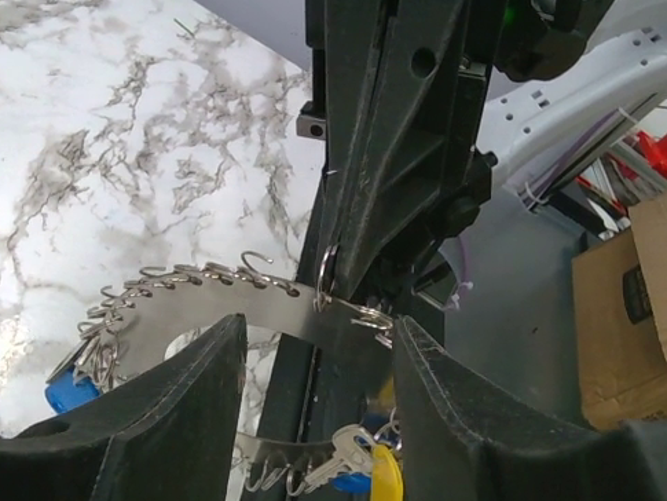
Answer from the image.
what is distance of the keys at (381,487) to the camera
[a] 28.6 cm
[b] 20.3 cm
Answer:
[b]
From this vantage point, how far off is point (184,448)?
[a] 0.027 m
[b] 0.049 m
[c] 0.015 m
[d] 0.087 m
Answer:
[d]
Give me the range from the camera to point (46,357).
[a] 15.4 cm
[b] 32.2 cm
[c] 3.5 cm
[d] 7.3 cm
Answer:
[b]
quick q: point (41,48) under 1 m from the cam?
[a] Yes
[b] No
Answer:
[a]
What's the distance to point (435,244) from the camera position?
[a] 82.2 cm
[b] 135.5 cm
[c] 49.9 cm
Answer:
[c]
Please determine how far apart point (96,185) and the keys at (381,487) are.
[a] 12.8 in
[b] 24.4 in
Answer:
[a]
